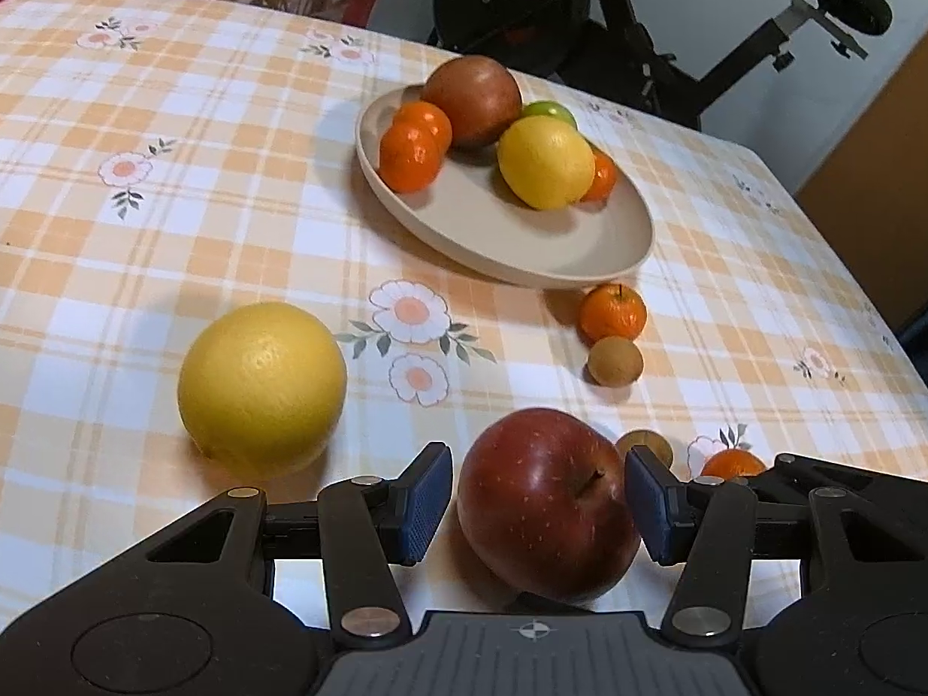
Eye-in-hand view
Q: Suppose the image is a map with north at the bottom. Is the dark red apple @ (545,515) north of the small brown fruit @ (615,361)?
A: Yes.
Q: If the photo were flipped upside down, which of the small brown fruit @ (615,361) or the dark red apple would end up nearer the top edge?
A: The dark red apple.
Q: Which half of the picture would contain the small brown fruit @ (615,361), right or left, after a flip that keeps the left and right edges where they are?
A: Right.
